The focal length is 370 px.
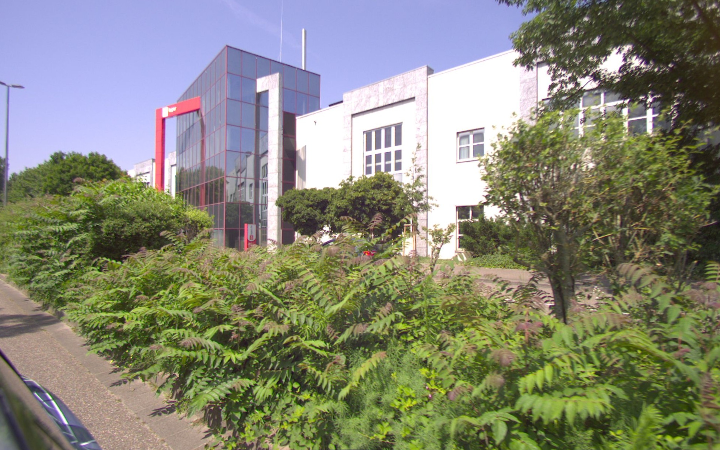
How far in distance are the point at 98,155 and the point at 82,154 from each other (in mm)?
3055

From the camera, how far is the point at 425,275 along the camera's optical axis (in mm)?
13990

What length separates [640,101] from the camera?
8.69 ft

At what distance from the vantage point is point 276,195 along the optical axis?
109ft

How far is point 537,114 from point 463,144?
24367 mm

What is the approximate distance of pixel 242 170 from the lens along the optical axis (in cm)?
3414

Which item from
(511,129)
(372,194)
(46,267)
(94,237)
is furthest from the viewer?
(372,194)

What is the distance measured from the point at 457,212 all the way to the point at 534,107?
934 inches

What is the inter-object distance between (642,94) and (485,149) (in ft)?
75.6

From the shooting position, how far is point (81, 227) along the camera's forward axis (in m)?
6.94

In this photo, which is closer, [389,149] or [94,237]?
[94,237]

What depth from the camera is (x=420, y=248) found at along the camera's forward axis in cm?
343

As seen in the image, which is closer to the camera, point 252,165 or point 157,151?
point 252,165

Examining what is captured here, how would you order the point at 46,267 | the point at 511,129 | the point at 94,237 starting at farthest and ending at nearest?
1. the point at 46,267
2. the point at 94,237
3. the point at 511,129

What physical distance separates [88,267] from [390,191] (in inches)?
708

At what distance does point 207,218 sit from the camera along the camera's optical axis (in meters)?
9.39

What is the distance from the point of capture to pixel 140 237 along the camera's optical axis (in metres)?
7.09

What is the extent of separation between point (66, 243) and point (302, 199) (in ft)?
65.2

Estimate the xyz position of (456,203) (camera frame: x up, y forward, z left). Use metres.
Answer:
(1.35, 25.67, -7.04)

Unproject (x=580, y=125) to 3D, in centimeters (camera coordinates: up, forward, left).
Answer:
(62, 243, -147)

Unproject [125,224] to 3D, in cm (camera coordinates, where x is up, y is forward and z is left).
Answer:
(-2, 689, 422)

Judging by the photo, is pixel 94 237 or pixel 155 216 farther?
pixel 155 216

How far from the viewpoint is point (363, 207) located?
21639 millimetres
